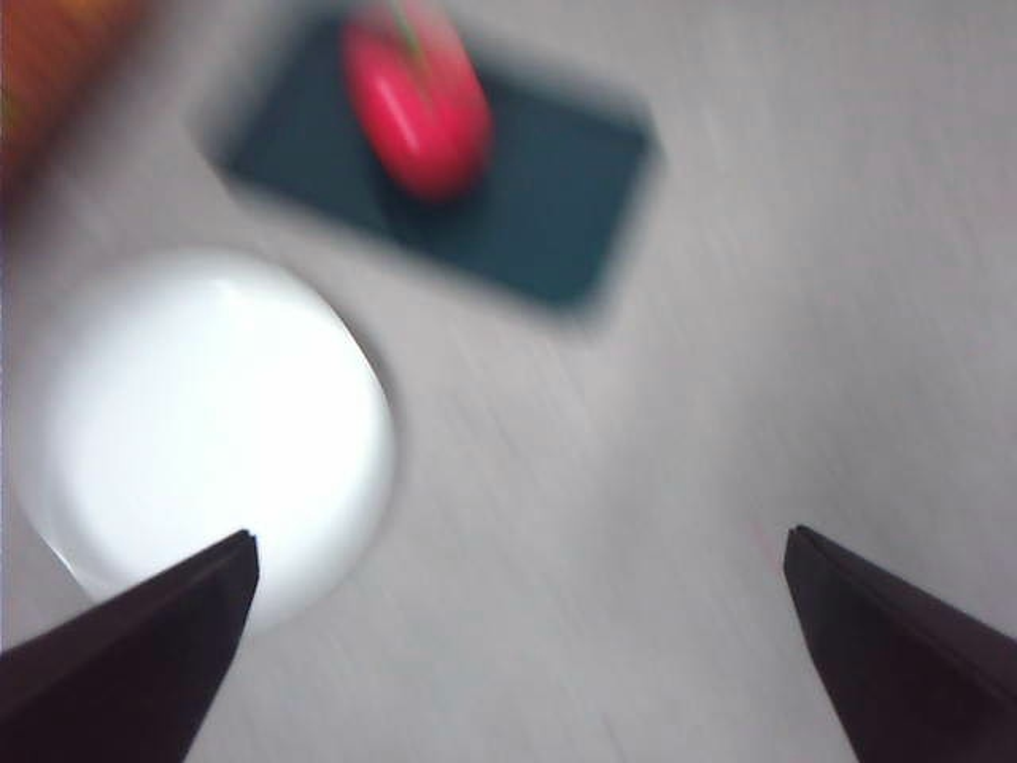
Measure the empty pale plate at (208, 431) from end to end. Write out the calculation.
Actual size ≈ 23.1 cm
Opposite edges: (95, 279), (305, 606)
Apparent size = √((305 - 95)² + (606 - 279)²) = 389 px
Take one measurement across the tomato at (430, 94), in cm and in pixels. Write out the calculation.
Actual size ≈ 7.5 cm
Opposite edges: (360, 125), (475, 75)
Apparent size = √((475 - 360)² + (125 - 75)²) = 125 px
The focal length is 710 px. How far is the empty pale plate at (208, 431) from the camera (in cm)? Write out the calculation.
Depth = focal length · actual size / apparent size = 710 · 23.1 / 389 = 42.2 cm
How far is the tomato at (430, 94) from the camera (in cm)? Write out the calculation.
Depth = focal length · actual size / apparent size = 710 · 7.5 / 125 = 42.6 cm
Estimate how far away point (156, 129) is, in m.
0.46
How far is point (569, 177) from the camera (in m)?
0.48
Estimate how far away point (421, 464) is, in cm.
41.0
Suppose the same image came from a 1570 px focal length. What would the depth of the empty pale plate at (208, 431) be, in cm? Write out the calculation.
Depth = focal length · actual size / apparent size = 1570 · 23.1 / 389 = 93.2 cm
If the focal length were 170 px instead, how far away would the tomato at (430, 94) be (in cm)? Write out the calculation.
Depth = focal length · actual size / apparent size = 170 · 7.5 / 125 = 10.2 cm
